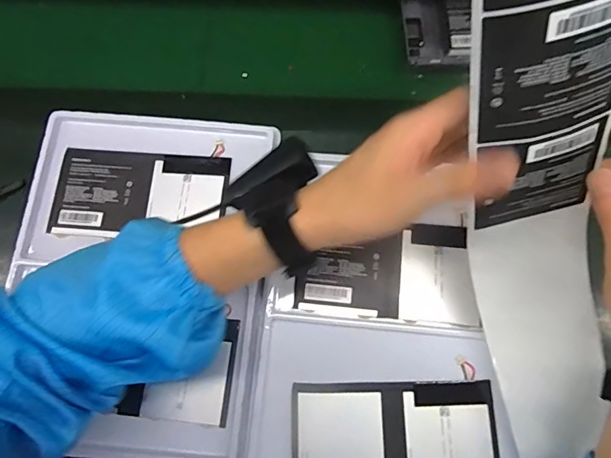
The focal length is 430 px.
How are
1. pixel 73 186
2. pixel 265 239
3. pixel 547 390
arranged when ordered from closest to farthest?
pixel 265 239, pixel 547 390, pixel 73 186

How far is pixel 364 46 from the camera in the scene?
0.489m

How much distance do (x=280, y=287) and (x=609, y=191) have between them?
263 millimetres

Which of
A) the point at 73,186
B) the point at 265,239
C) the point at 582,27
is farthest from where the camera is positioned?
the point at 73,186

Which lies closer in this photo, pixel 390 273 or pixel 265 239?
pixel 265 239

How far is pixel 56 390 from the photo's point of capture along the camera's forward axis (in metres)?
0.288

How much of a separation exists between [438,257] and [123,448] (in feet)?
1.082

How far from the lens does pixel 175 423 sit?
0.393m

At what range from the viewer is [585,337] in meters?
0.340

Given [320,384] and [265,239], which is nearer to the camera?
[265,239]

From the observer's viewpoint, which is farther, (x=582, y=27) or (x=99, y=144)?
(x=99, y=144)

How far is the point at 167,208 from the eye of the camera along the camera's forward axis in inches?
16.76

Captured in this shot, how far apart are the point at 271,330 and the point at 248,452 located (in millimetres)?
102

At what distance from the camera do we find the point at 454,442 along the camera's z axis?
14.65 inches

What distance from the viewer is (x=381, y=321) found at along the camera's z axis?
39.4 cm

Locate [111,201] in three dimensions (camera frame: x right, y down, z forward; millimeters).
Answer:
(-197, -29, 436)

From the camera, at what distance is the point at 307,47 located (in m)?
0.487

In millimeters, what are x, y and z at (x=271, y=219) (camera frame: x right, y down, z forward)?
(-21, -6, 264)

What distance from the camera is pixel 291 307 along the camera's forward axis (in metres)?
0.396

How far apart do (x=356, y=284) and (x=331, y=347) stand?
60 mm

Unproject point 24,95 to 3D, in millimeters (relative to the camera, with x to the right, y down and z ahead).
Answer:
(-302, -144, 456)

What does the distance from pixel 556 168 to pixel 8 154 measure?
50.7cm

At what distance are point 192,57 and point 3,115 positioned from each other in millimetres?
213
